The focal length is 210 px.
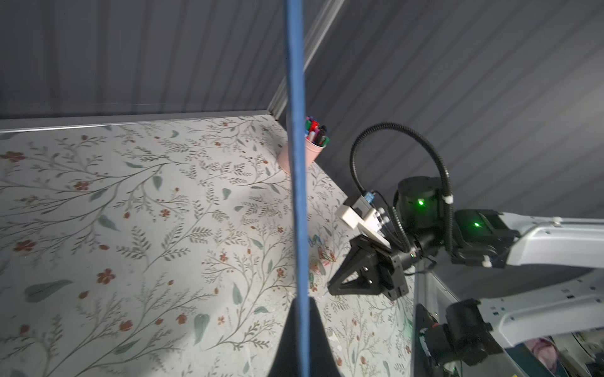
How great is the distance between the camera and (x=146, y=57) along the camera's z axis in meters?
0.390

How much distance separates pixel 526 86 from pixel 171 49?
799 millimetres

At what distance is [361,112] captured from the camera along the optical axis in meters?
0.697

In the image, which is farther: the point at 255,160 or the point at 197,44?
the point at 255,160

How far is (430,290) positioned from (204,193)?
2.288ft

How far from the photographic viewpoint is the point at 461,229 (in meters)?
0.329

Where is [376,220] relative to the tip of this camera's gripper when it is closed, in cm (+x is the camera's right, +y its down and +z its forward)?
(11.5, -0.4, 23.1)

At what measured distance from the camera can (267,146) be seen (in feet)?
2.084

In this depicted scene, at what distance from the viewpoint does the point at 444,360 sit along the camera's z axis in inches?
17.79

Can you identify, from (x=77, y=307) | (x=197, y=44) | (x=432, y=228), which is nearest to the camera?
(x=77, y=307)

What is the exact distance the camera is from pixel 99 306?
23.4 cm

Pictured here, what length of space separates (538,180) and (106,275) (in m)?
0.900

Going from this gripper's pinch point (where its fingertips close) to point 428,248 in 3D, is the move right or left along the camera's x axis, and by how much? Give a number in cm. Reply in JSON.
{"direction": "right", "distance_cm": 20.1}

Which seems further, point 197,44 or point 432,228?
point 197,44

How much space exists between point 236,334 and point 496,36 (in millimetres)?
797

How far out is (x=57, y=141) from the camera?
0.312 meters

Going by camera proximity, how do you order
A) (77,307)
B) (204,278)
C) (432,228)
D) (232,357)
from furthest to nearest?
(432,228) → (204,278) → (232,357) → (77,307)

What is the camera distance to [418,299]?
59.0 cm

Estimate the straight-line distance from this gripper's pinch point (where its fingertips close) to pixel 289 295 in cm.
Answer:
30.8

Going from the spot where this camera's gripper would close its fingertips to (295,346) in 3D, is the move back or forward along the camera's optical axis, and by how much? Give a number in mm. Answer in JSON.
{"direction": "back", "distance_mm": 28}

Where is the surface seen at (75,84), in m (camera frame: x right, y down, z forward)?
(-0.368, -0.157, 0.343)

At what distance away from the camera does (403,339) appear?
0.466 metres

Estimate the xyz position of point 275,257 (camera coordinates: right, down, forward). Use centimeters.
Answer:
(-5.1, 12.5, 40.7)

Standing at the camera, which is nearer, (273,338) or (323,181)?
(273,338)

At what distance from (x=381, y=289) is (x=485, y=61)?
0.588m

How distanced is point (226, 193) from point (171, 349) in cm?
25.1

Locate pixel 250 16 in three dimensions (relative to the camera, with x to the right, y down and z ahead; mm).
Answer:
(-118, -370, 487)
